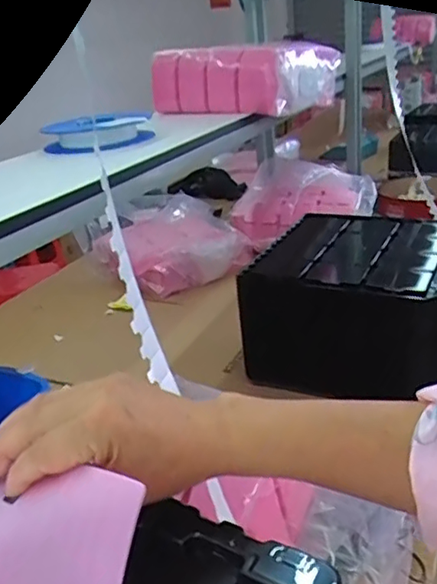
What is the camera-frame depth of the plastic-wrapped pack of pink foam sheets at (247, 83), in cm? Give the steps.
Edge pixels: (151, 79), (336, 79)
Real size parallel to the image plane ≈ 42.7 cm
Size in the image = 336 − 151 = 185 px
Focal length ≈ 570 px
Distance = focal length × real size / size in the image = 570 × 42.7 / 185 = 131.6 cm
